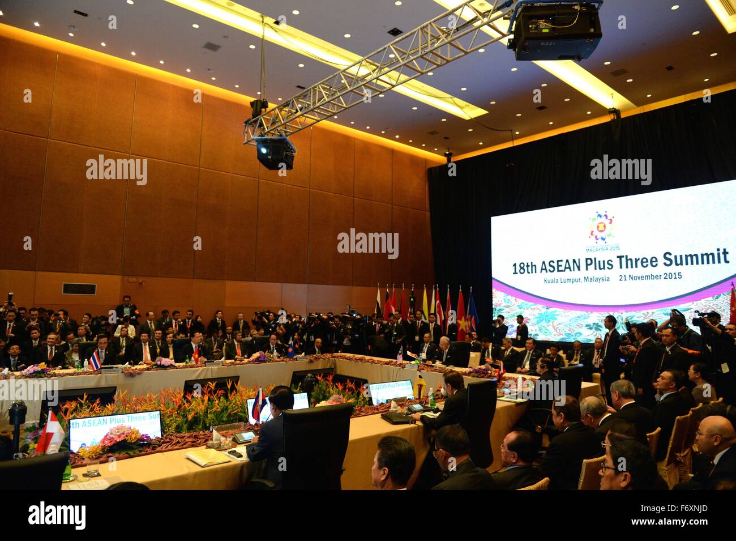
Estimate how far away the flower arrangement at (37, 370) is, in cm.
512.5
